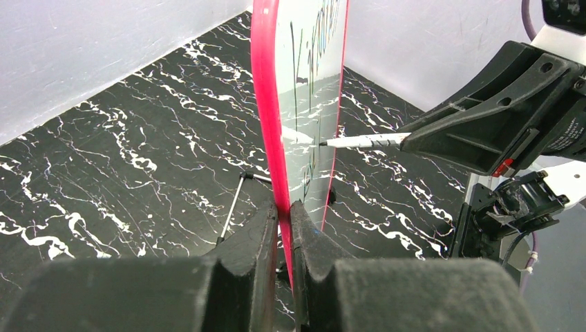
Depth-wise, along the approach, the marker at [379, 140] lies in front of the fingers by 9.7 cm.
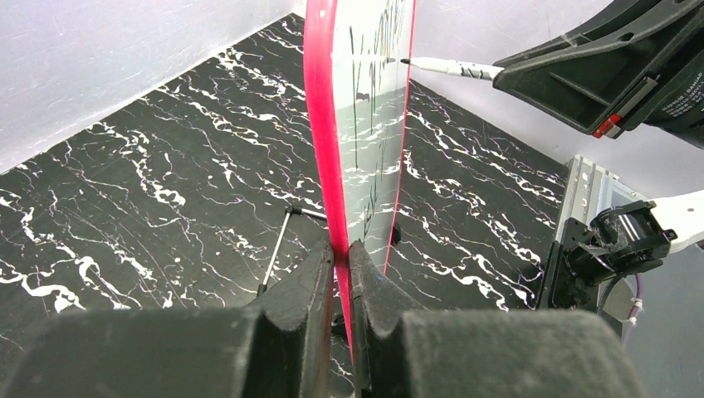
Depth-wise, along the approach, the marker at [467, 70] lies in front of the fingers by 15.5 cm.
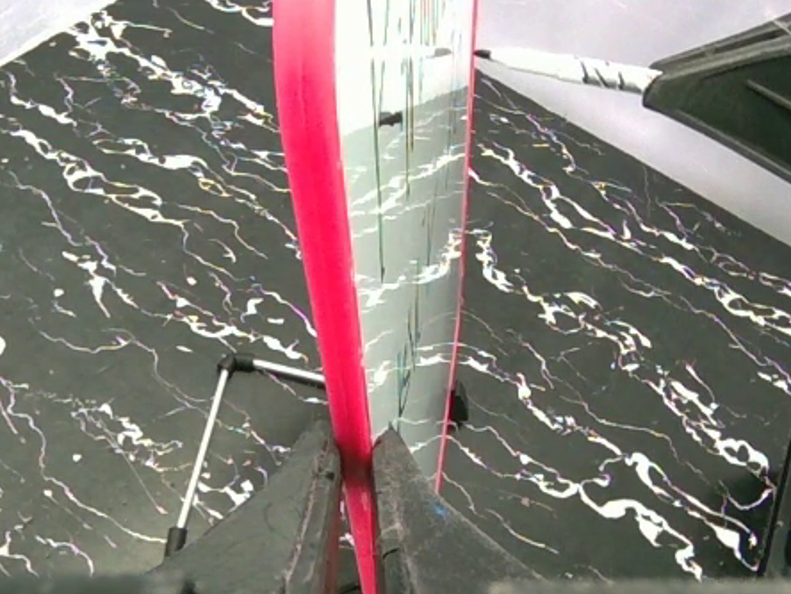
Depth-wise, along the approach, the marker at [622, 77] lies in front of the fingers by 19.6 cm.
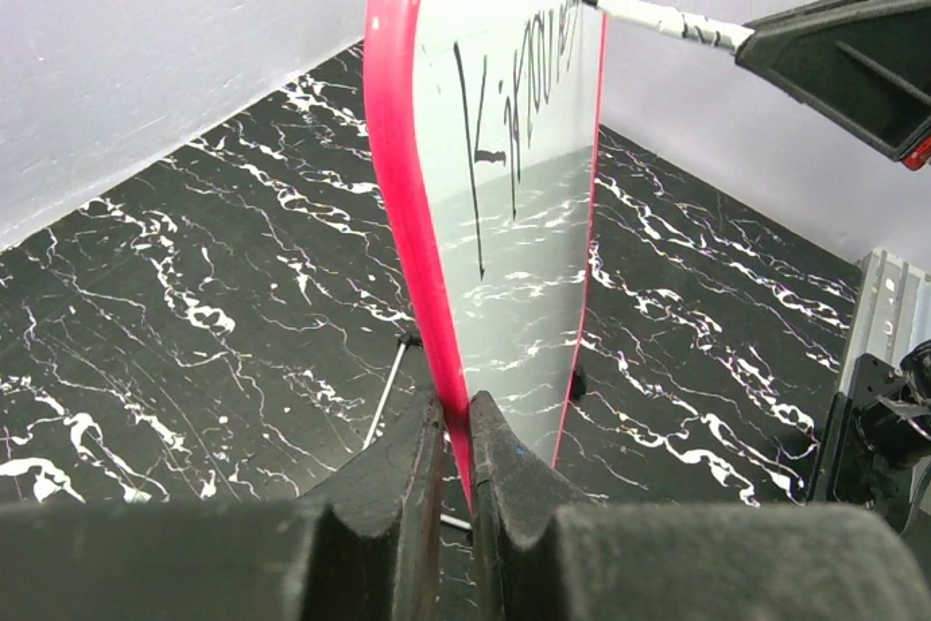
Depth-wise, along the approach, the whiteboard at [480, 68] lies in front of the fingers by 2.5 cm.
